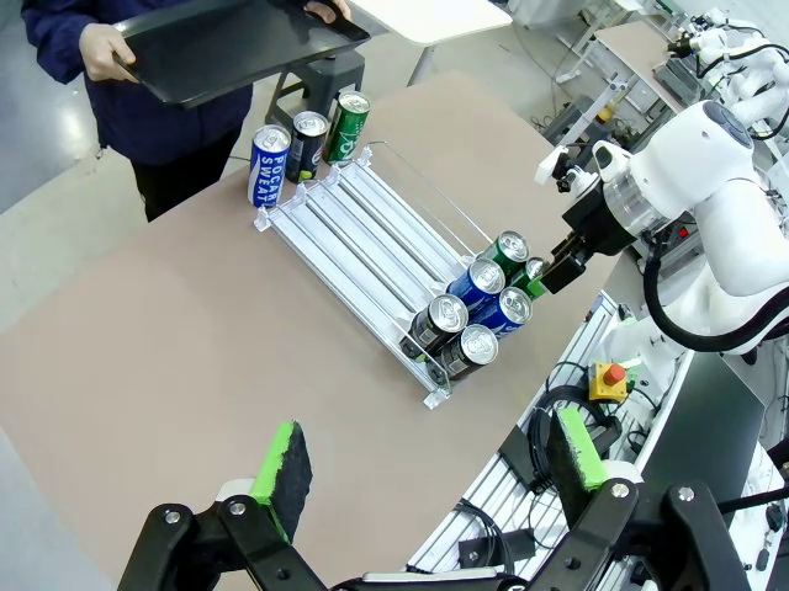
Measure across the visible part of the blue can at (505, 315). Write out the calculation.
Actual size: about 5.0 cm
Edge pixels: (492, 301), (517, 329)
Apparent size = sqrt((517 - 492)^2 + (329 - 301)^2) = 38 px
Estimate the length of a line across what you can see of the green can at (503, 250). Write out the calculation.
Actual size: about 5.5 cm
Edge pixels: (493, 241), (522, 268)
Apparent size = sqrt((522 - 493)^2 + (268 - 241)^2) = 40 px
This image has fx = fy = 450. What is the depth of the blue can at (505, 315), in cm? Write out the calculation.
Distance = focal length * actual size / apparent size = 450 * 5.0 / 38 = 59.2 cm
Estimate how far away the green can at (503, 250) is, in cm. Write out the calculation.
Distance = focal length * actual size / apparent size = 450 * 5.5 / 40 = 61.9 cm
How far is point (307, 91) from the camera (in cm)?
176.6
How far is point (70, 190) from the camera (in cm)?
143.9
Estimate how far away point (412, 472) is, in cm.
57.3
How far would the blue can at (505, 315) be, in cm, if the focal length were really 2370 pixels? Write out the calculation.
Distance = focal length * actual size / apparent size = 2370 * 5.0 / 38 = 311.8 cm
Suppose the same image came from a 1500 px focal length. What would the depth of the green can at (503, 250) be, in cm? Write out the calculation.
Distance = focal length * actual size / apparent size = 1500 * 5.5 / 40 = 206.2 cm
